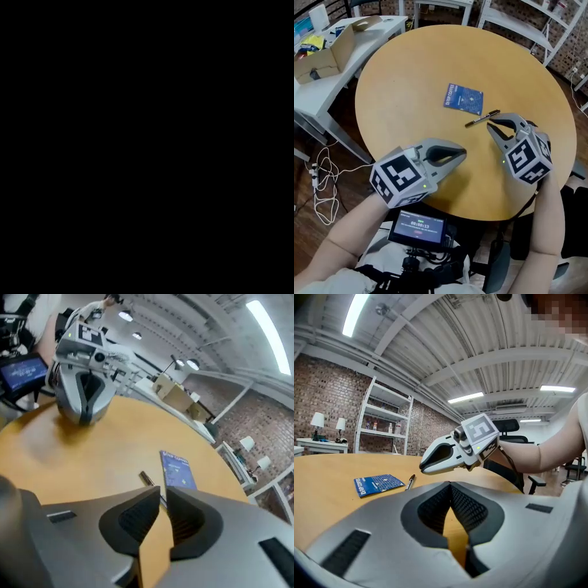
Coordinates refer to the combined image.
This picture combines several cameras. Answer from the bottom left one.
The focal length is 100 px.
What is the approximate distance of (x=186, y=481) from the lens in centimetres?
20.2

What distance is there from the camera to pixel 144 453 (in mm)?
207

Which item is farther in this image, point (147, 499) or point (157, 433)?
point (157, 433)

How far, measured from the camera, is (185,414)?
0.674 metres

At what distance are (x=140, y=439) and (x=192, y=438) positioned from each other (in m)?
0.320

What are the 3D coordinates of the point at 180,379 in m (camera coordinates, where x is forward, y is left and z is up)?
(4.395, -1.679, 3.355)

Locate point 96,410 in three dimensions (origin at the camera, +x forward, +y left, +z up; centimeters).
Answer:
(10.8, 6.1, 3.5)

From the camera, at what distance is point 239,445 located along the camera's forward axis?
1438mm

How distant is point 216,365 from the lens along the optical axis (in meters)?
2.238

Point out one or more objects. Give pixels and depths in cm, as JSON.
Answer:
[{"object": "packet", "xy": [177, 470], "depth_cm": 21.4}, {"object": "pen", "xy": [146, 478], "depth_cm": 16.1}]

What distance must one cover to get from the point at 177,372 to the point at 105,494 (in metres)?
5.723

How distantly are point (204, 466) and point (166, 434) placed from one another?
0.196 metres

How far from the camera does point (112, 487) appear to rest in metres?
0.131

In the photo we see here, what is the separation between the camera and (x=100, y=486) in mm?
124

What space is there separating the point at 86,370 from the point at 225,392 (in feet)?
11.468

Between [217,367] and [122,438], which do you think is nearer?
[122,438]

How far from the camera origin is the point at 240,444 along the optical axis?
1426 millimetres

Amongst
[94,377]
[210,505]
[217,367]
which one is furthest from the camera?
[217,367]
